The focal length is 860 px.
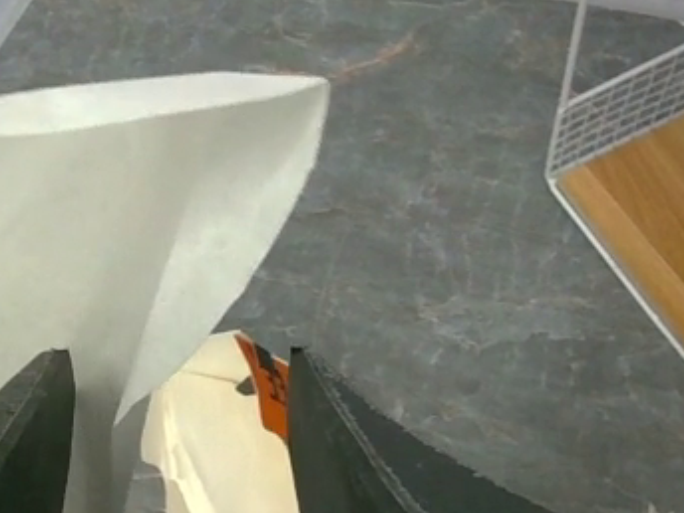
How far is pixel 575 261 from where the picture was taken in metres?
0.56

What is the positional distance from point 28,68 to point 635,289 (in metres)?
0.50

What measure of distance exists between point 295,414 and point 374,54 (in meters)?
0.55

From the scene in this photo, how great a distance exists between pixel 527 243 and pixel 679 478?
16.1cm

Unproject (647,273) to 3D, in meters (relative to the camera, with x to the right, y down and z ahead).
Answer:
(0.174, 0.010, 0.540)

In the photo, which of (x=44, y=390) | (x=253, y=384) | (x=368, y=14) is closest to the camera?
(x=44, y=390)

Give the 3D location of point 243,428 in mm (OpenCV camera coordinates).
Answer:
(-51, 87, 428)

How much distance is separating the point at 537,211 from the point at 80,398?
0.47 m

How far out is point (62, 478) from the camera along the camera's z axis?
0.421 feet

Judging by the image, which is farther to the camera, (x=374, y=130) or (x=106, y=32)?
(x=106, y=32)

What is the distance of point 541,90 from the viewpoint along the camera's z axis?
2.041 feet

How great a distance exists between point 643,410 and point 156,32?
0.46m

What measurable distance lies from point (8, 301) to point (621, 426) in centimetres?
44.0

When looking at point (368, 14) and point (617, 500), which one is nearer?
point (617, 500)

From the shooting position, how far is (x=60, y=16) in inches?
28.50

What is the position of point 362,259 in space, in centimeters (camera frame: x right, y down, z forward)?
(1.1, 0.2, 57.9)

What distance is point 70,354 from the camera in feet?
0.47

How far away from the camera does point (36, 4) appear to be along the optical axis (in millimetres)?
736

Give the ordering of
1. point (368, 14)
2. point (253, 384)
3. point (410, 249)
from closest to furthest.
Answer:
point (253, 384) → point (410, 249) → point (368, 14)

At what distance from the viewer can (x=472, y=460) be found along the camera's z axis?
0.51 metres

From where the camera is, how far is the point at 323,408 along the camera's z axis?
11.6cm

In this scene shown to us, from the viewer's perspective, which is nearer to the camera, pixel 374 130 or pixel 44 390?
pixel 44 390

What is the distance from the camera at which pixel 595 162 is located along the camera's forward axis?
0.58 meters
